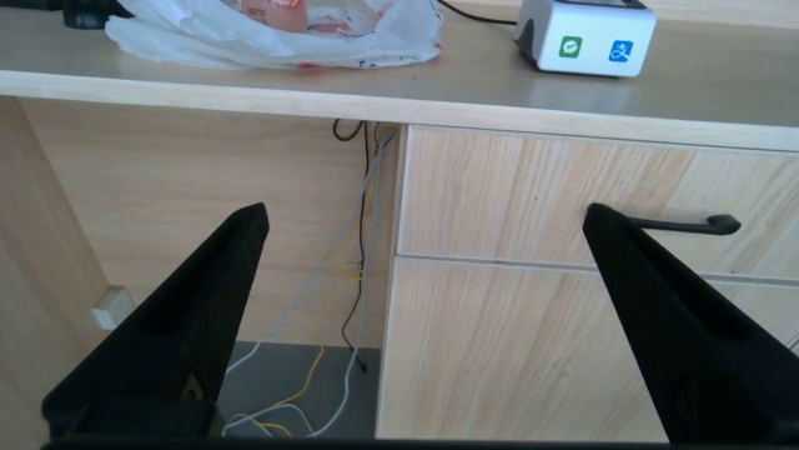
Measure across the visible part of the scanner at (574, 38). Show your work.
Physical span ≈ 12.9 cm
Edges: (514, 38), (652, 38)
Span in the image = 652 - 514 = 138 px
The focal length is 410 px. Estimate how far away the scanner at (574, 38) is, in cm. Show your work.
Distance = focal length · physical span / span in the image = 410 · 12.9 / 138 = 38.3 cm
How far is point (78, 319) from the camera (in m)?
1.060
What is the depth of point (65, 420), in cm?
6.2
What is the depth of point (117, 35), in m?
0.358
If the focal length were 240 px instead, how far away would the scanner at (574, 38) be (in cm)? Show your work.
Distance = focal length · physical span / span in the image = 240 · 12.9 / 138 = 22.4 cm
